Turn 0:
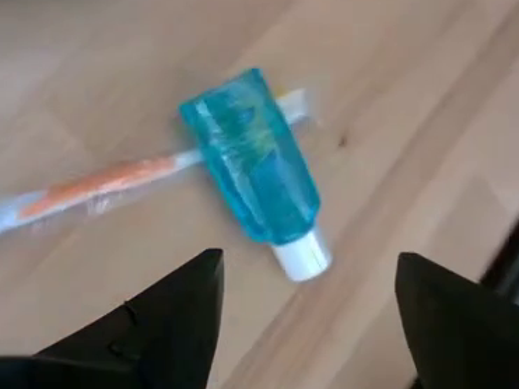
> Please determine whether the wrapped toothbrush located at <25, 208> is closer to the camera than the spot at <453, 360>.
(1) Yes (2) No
2
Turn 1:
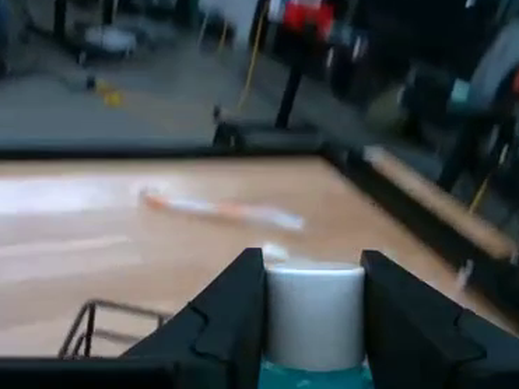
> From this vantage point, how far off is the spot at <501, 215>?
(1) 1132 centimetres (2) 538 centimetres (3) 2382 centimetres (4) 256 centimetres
4
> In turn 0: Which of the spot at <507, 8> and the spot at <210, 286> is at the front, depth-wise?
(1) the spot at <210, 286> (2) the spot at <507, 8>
1
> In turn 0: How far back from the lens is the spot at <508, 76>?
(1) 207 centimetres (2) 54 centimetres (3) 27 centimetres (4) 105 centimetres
3
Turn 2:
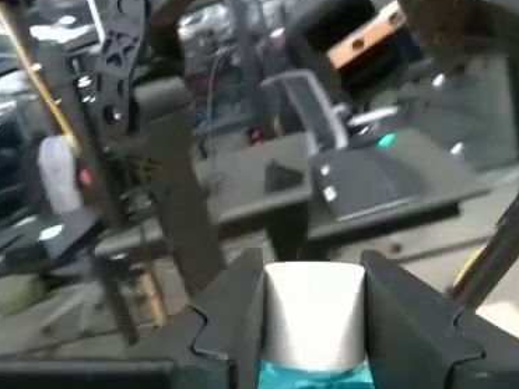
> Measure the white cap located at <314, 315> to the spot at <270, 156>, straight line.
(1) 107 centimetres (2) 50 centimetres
1
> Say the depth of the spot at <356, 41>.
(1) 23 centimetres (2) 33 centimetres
1
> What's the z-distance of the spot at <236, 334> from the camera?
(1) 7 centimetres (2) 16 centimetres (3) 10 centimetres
1
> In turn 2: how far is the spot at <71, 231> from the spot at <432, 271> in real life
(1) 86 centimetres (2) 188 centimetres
2
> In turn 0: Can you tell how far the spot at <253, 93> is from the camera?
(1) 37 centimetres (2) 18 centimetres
2
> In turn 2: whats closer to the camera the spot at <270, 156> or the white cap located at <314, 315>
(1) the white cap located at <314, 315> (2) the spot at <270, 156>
1
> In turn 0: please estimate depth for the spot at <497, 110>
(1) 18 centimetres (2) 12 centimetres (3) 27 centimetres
3
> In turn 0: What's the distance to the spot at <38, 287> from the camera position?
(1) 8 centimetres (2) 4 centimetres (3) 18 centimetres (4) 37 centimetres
3
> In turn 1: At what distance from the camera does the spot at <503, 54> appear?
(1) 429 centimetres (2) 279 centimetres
2
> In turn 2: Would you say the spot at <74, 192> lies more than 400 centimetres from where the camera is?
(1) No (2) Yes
1
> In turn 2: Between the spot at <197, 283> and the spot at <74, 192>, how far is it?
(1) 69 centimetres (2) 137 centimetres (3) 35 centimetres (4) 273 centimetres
4
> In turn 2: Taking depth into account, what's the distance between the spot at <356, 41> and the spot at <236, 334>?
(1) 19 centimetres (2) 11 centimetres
1
